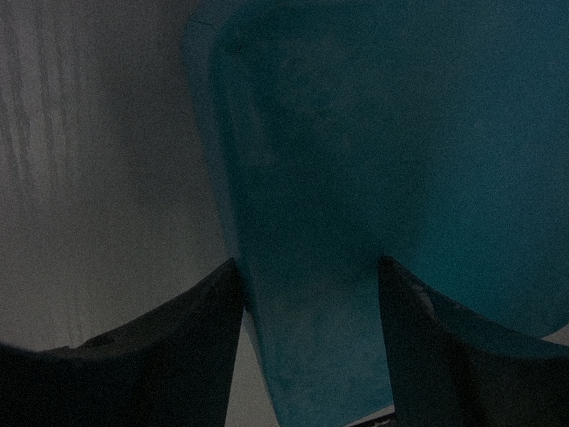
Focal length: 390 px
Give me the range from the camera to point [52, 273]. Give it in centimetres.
16.6
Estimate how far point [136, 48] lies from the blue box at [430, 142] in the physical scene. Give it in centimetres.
11.0
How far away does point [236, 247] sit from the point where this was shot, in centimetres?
13.6
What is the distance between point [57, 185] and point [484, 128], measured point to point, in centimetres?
16.4
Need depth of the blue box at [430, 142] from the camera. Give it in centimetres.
13.6
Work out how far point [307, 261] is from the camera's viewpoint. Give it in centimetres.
13.8
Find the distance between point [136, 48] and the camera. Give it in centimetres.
14.0
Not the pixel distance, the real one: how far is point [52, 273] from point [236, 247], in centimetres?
8.6
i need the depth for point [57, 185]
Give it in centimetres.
15.2
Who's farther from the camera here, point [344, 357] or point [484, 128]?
point [344, 357]
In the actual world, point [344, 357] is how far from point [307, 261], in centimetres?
5.7
